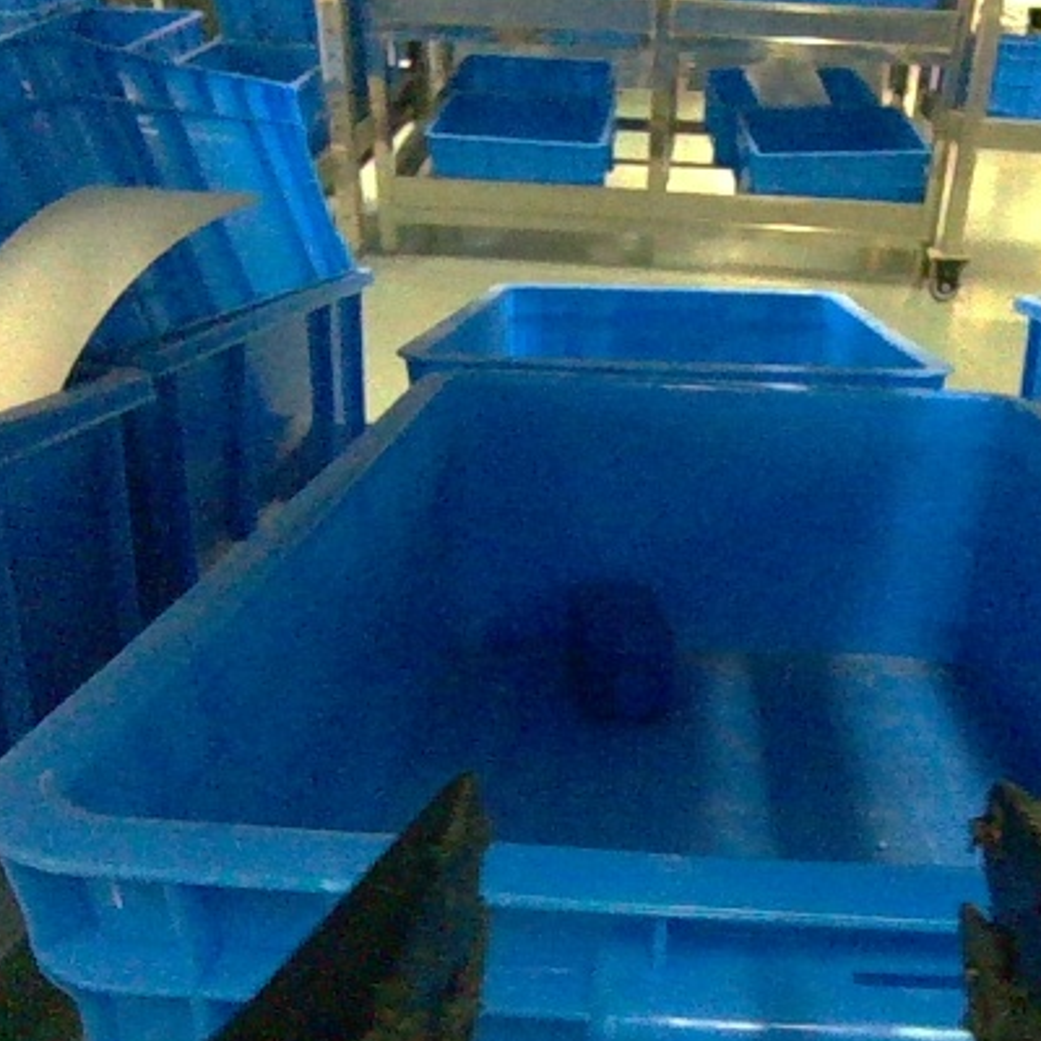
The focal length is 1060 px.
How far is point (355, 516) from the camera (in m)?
0.37
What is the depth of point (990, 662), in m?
0.55
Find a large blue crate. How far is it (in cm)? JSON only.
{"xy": [644, 331], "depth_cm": 98.1}
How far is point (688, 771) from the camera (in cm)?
49.9
